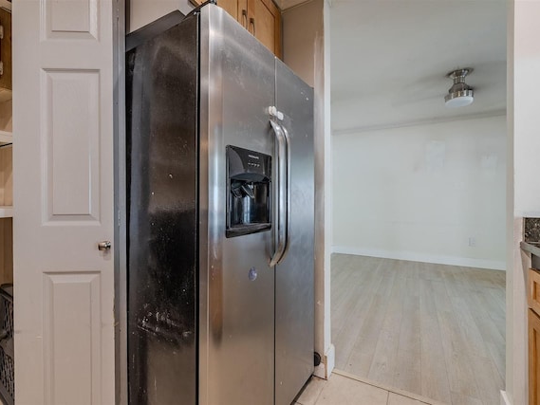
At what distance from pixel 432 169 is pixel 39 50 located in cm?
496

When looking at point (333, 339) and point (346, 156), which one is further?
point (346, 156)

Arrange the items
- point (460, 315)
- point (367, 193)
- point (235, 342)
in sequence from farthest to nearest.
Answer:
point (367, 193) > point (460, 315) > point (235, 342)

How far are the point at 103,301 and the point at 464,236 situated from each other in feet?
16.3

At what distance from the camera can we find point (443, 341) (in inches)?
77.7

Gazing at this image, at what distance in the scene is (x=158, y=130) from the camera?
39.1 inches

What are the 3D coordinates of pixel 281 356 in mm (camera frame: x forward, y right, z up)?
(1220, 58, -750)

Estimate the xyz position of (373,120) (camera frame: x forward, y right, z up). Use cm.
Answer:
(440, 185, 145)

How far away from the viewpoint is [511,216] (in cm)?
115

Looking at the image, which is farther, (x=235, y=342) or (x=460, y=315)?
(x=460, y=315)

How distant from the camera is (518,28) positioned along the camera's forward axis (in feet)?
3.56

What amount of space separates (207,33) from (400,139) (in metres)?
4.51

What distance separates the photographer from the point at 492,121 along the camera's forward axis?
3.85 metres

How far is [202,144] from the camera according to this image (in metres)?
0.86

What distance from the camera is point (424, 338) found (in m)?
2.03

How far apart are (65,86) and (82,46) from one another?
177 millimetres

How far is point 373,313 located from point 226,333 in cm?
206

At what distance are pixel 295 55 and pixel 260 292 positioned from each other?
152cm

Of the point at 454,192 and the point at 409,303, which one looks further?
the point at 454,192

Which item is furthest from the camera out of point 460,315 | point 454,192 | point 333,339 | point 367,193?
point 367,193

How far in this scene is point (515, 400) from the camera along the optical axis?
1088 mm

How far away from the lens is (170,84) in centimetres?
95

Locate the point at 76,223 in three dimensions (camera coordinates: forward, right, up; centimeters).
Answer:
(105, -79, -9)
